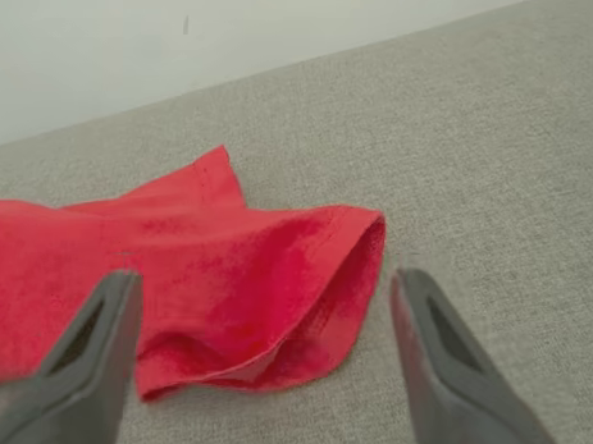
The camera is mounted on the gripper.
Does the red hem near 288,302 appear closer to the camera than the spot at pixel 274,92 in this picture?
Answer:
Yes
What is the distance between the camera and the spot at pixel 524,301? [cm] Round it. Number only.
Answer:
22
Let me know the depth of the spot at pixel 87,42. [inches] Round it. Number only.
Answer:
22
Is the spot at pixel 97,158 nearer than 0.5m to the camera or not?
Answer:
Yes
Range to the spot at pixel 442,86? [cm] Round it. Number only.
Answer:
35
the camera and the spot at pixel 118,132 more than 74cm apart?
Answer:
No
